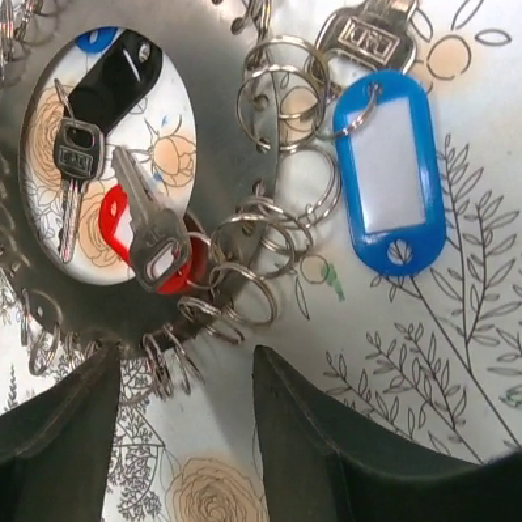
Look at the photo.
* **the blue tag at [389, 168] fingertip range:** 7.4 cm
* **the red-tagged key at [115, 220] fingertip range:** 5.9 cm
